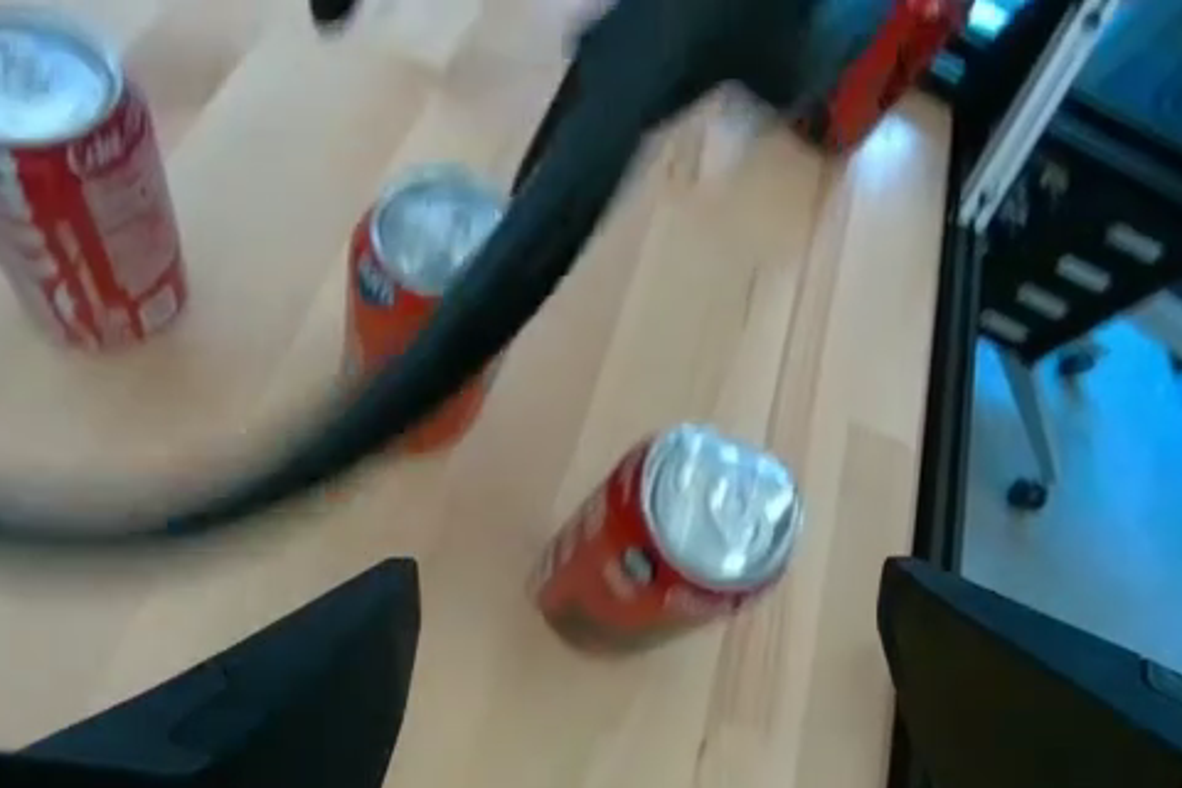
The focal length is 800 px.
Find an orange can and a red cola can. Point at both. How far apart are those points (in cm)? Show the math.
Orange can: at (422, 232), depth ≈ 25.1 cm
Red cola can: at (668, 552), depth ≈ 24.6 cm
Gap across the image ≈ 12.6 cm
Depth gap = 25.1 − 24.6 = 0.5 cm
Total distance = √(gap across the image² + depth gap²) = √(12.6² + 0.5²) = 12.6 cm
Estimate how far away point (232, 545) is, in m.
0.329
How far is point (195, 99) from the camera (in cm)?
40.3
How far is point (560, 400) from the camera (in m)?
0.398
